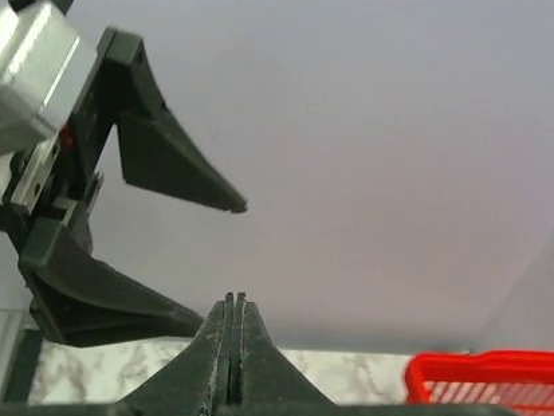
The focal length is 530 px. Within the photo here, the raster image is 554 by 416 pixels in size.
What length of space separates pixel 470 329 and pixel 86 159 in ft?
2.675

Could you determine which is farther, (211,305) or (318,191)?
(211,305)

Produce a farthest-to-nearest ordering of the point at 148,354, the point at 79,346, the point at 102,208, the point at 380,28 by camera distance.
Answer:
the point at 148,354 → the point at 102,208 → the point at 380,28 → the point at 79,346

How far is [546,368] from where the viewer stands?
22.92 inches

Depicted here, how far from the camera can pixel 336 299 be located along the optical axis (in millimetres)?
817

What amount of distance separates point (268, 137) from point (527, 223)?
16.13 inches

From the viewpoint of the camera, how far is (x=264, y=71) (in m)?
0.578

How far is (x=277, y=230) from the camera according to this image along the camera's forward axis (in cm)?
71.6

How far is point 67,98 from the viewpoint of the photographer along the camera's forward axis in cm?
17.4

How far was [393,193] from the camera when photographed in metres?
0.702

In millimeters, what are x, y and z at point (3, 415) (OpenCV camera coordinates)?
(-18, 13, 32)

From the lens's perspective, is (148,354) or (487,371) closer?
(487,371)

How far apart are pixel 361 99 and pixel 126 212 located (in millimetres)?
319

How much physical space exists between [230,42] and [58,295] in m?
0.389

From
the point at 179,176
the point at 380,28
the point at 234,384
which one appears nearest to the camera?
the point at 234,384

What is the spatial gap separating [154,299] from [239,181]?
1.369 feet

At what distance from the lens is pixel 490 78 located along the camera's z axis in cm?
61.7

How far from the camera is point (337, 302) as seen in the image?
822 millimetres

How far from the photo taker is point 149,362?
748 millimetres

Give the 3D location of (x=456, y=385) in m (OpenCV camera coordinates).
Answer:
(0.199, 0.197, 0.576)

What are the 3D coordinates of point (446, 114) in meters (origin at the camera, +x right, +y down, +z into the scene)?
(0.200, -0.110, 0.638)

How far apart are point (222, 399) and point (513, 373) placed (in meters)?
0.584
